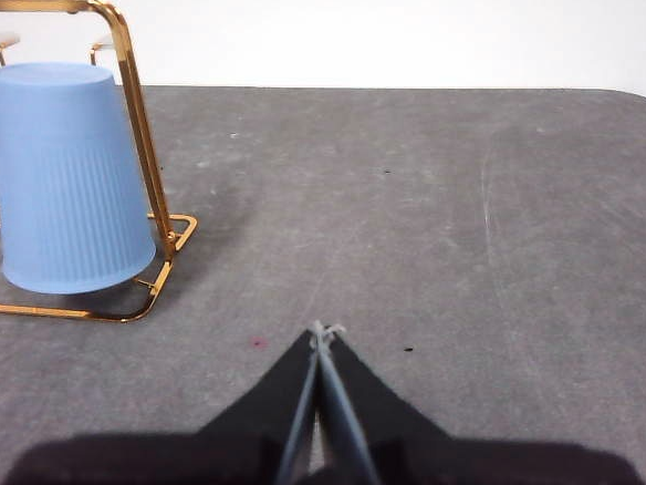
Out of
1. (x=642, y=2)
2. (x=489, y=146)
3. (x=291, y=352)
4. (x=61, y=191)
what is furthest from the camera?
(x=642, y=2)

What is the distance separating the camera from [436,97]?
68.7 cm

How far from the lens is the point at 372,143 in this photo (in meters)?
0.554

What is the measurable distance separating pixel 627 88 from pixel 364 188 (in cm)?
50.2

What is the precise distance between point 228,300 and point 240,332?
0.107ft

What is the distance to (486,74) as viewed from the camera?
2.352 ft

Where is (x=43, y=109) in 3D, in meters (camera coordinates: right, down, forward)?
(-0.129, -0.062, 0.232)

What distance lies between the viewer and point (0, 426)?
24.7cm

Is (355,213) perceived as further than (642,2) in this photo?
No

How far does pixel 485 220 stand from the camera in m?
0.412

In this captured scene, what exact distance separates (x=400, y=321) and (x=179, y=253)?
0.174 metres

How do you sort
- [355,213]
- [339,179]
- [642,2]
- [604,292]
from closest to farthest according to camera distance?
1. [604,292]
2. [355,213]
3. [339,179]
4. [642,2]

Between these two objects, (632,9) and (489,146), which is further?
(632,9)

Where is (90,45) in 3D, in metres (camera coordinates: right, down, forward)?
(-0.331, -0.280, 0.715)

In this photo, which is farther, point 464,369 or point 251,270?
point 251,270

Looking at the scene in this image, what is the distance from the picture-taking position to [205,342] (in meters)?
0.296

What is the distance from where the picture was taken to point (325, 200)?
0.442 metres

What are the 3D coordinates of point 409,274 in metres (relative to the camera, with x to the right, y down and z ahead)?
(0.061, 0.022, 0.352)

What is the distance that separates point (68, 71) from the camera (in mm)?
252

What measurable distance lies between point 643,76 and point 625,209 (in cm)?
39.5

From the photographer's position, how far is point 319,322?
0.308m

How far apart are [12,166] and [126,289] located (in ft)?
0.378

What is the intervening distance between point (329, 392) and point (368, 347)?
193mm
